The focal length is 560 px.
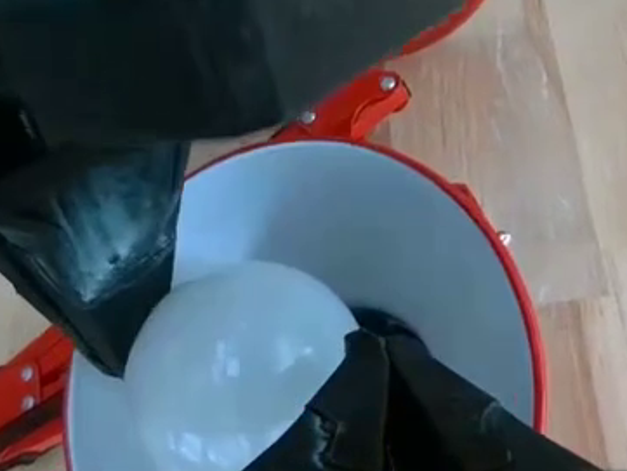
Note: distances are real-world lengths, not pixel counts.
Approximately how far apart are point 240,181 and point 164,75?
0.110 meters

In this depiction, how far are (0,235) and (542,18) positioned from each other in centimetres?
27.6

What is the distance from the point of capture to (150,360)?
0.139 m

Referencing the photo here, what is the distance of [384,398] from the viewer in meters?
0.077

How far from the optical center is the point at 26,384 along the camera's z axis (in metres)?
0.258

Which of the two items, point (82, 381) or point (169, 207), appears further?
point (82, 381)

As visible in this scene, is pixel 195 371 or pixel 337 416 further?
pixel 195 371

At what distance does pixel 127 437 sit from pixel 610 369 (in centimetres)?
18.8

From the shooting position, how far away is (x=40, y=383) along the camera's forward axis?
0.254 meters

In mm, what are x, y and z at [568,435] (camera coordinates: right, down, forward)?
(104, 81, 221)

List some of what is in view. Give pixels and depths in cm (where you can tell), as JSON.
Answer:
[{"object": "shade", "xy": [462, 278]}, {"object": "lightbulb", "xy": [231, 365], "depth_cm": 13.3}]

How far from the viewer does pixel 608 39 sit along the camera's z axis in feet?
0.904

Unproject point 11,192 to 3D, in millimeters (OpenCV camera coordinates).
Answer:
(-54, -8, 103)

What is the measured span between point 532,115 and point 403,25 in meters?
0.225

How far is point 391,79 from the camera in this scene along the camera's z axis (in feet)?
0.786

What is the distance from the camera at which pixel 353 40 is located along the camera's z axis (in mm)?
63

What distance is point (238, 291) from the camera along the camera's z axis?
14.0 cm

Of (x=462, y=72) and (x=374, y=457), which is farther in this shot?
(x=462, y=72)
